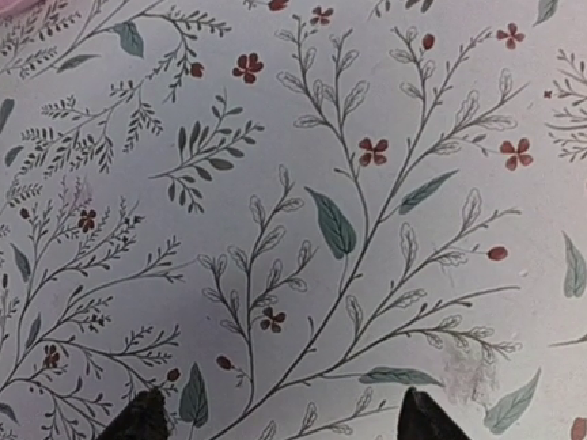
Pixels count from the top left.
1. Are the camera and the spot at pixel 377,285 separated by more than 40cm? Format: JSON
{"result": false}
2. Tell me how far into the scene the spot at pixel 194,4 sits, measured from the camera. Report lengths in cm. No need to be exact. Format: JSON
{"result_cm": 24}
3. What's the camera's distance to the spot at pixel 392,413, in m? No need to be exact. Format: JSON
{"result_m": 0.18}
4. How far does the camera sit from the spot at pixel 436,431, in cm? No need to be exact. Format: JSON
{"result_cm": 8}
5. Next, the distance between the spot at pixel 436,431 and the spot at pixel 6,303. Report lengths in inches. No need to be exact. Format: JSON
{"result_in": 12}
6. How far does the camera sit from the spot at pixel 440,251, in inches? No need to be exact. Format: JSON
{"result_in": 7}
